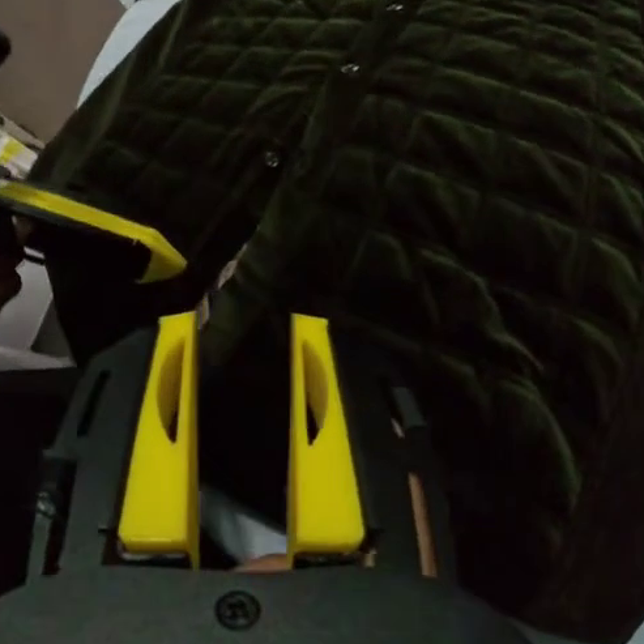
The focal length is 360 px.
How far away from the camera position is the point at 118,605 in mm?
38

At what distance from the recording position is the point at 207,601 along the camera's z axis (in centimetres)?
4.2

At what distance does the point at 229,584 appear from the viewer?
4.5 centimetres

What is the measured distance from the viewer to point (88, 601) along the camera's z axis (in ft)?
0.12

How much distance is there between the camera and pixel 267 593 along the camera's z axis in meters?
0.04

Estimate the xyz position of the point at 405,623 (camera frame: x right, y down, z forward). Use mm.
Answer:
(15, 45, 44)

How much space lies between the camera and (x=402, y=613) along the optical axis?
0.149 ft

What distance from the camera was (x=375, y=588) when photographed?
0.158 feet

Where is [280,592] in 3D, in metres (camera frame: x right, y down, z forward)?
(-0.005, 0.040, 0.045)

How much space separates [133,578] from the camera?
0.04 m

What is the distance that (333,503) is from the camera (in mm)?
67
